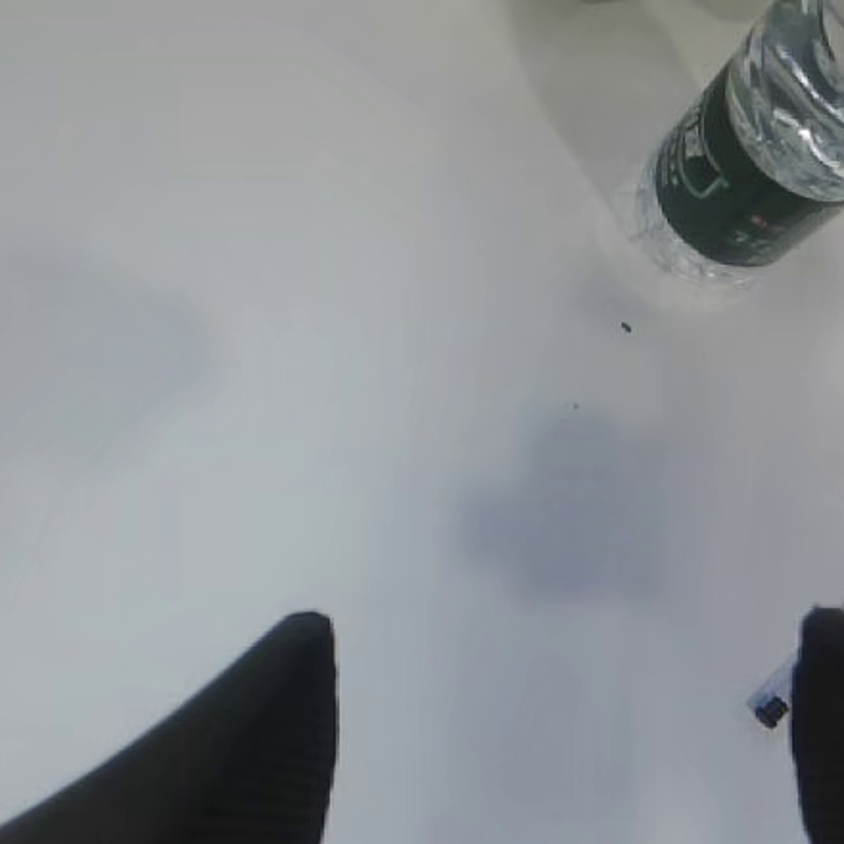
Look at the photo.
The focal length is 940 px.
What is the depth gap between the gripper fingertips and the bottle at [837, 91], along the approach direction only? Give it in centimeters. Approximately 15.9 centimeters.
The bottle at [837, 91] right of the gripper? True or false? True.
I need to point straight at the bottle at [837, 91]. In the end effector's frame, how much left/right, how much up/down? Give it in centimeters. 7.1 centimeters to the right, then 6.6 centimeters up.
